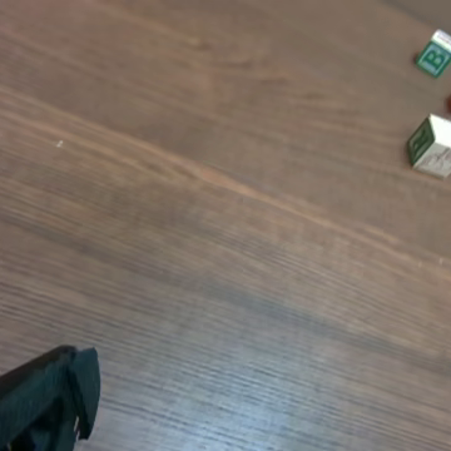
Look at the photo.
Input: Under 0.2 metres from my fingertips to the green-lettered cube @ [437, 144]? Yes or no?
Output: No
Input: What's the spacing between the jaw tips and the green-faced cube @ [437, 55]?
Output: The gap from the gripper tips to the green-faced cube @ [437, 55] is around 0.407 metres.
